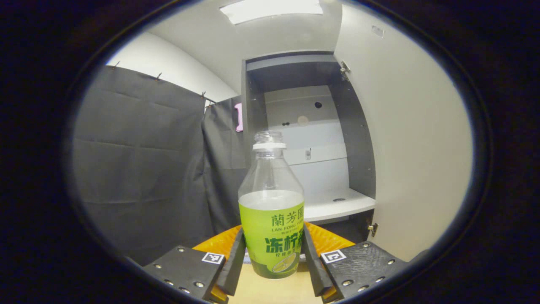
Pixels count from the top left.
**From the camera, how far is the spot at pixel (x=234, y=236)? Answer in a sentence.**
Measured from the camera, the spot at pixel (x=234, y=236) is 9.9 centimetres away.

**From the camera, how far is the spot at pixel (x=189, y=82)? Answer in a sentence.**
Measured from the camera, the spot at pixel (x=189, y=82) is 36.6 centimetres away.

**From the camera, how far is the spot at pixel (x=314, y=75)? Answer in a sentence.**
Measured from the camera, the spot at pixel (x=314, y=75) is 13.3 centimetres away.

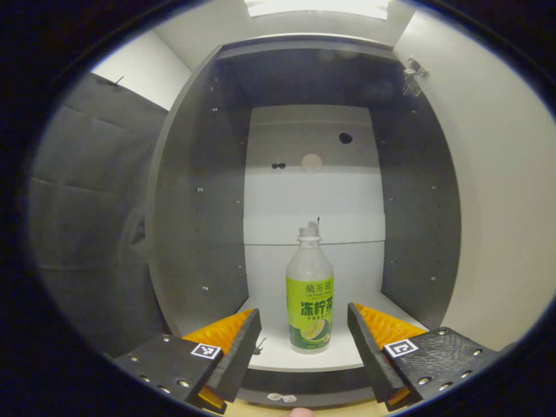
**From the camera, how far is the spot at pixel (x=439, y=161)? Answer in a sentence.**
Measured from the camera, the spot at pixel (x=439, y=161) is 19.1 centimetres away.

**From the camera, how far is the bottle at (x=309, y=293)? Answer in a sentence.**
Measured from the camera, the bottle at (x=309, y=293) is 20.5 centimetres away.

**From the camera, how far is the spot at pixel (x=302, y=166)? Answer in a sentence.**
Measured from the camera, the spot at pixel (x=302, y=166) is 48.1 centimetres away.

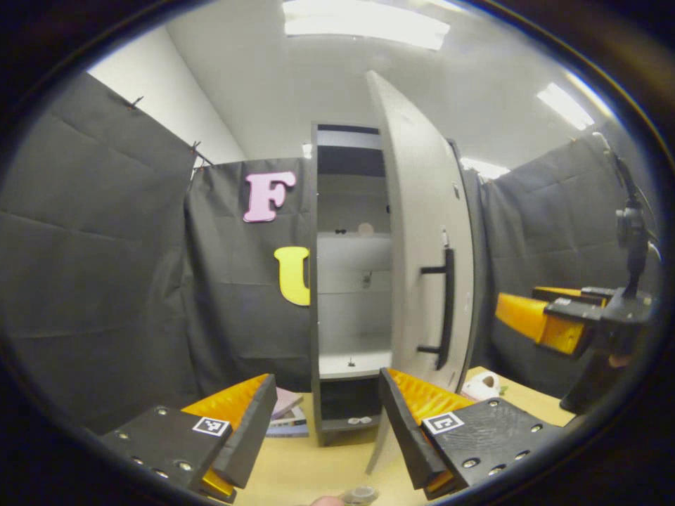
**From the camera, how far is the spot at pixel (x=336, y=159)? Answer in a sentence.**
Measured from the camera, the spot at pixel (x=336, y=159) is 16.4 centimetres away.

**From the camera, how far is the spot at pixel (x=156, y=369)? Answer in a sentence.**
Measured from the camera, the spot at pixel (x=156, y=369) is 16.6 centimetres away.

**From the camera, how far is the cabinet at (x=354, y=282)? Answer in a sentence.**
Measured from the camera, the cabinet at (x=354, y=282) is 19.5 centimetres away.

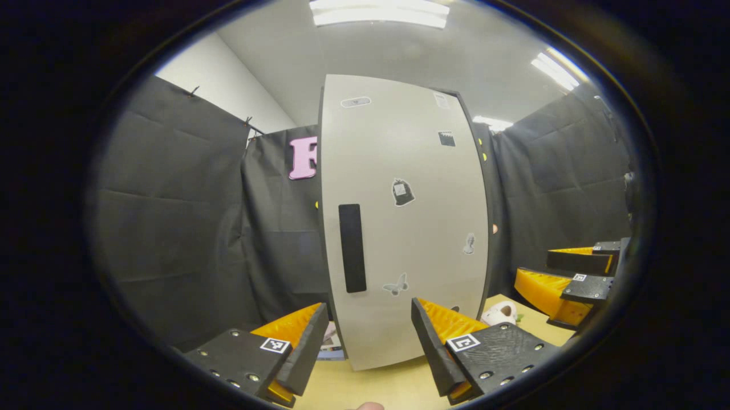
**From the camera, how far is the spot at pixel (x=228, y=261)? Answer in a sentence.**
Measured from the camera, the spot at pixel (x=228, y=261) is 20.5 centimetres away.

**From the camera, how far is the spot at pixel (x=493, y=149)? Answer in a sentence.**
Measured from the camera, the spot at pixel (x=493, y=149) is 32.9 centimetres away.

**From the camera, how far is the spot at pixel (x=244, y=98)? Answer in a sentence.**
Measured from the camera, the spot at pixel (x=244, y=98) is 34.7 centimetres away.

